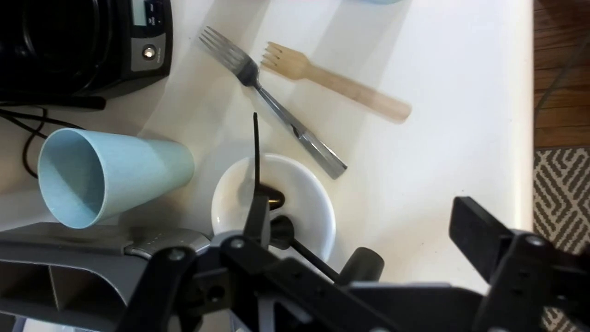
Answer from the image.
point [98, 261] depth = 27.1 cm
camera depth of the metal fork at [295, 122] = 33.3 cm
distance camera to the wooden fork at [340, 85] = 31.7 cm
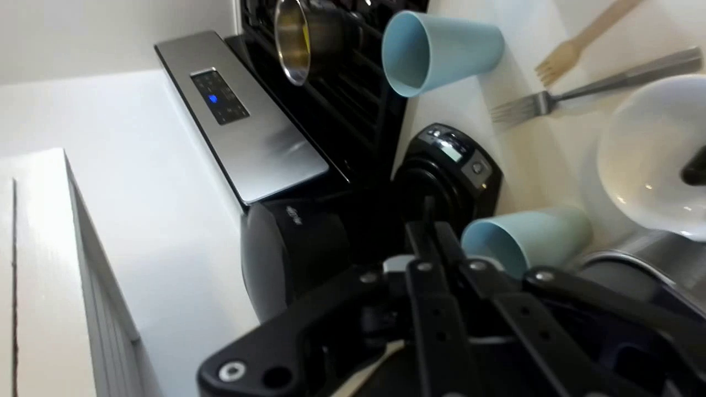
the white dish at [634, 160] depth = 37.6 cm
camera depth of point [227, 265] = 87.1 cm
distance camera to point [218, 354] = 9.0 cm
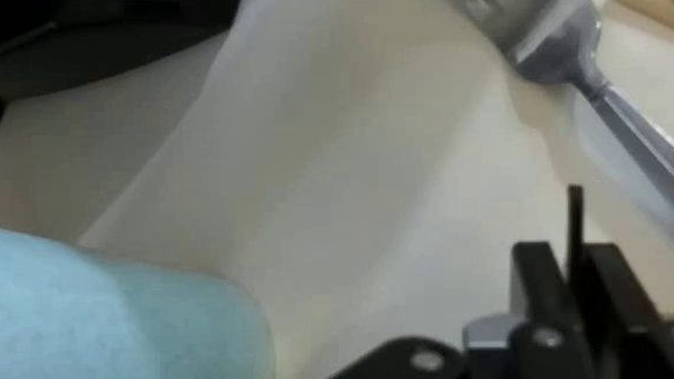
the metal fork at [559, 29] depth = 20.7 cm
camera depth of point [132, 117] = 30.0 cm
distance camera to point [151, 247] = 28.8 cm
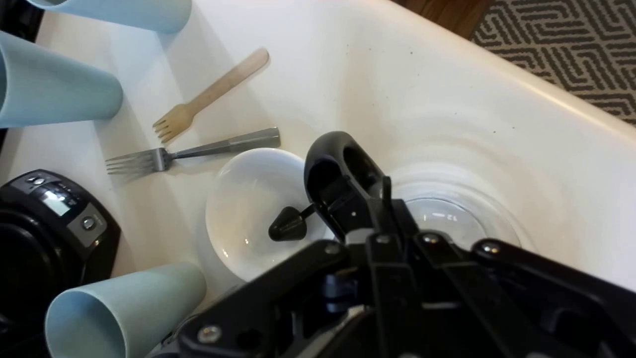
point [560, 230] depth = 29.6 cm
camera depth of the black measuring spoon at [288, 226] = 34.1 cm
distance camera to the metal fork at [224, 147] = 37.7 cm
